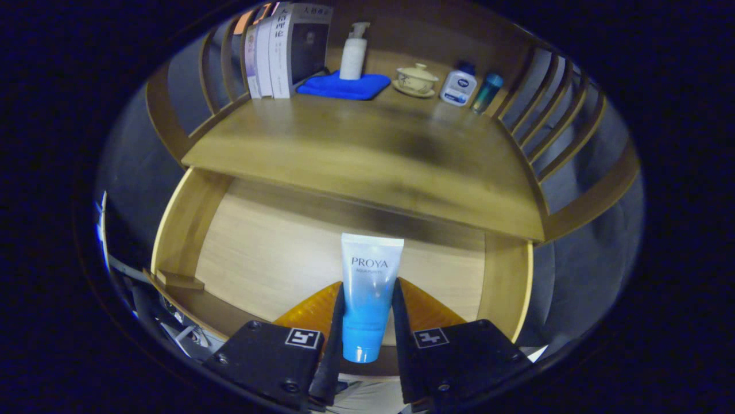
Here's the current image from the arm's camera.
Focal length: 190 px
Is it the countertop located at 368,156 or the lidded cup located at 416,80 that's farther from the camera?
I'd go with the lidded cup.
